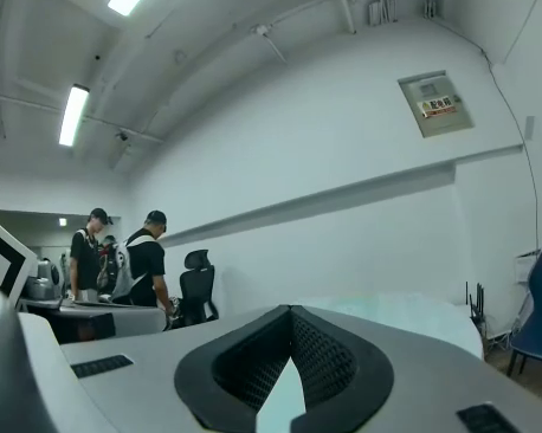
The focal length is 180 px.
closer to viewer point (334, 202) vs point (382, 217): Point (382, 217).
